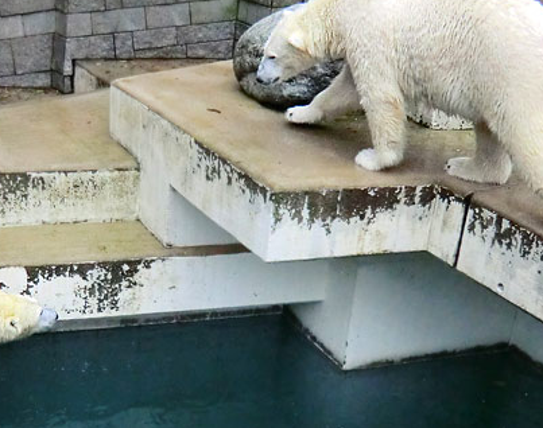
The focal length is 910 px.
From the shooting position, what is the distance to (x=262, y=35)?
19.2ft

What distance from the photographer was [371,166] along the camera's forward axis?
4682 millimetres

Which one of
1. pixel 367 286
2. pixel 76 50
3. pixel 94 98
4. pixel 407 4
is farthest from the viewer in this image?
pixel 76 50

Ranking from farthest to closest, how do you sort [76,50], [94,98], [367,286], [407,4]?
[76,50], [94,98], [367,286], [407,4]

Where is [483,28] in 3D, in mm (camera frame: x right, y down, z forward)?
(911, -805, 4146)

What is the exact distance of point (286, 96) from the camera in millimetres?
5614

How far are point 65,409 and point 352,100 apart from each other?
2.32 m

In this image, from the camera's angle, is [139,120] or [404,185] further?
[139,120]

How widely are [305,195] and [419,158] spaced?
34.7 inches

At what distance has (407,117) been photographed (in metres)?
5.59

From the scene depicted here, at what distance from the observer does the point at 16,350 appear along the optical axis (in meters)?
5.33

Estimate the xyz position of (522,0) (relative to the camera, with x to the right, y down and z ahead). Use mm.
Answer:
(1086, -934, 4193)

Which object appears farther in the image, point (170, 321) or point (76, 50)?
point (76, 50)

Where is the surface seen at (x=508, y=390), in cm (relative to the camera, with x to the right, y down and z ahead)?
(142, 107, 568)

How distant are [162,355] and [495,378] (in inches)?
81.0

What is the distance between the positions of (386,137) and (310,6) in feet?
2.61

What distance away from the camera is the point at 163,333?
565cm

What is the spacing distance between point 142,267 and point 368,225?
4.85 feet

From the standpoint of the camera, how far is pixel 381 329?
5.55 metres

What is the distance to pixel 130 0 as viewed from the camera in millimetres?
8850

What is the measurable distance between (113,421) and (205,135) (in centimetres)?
166

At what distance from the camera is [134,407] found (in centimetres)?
505

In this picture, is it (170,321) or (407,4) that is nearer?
(407,4)
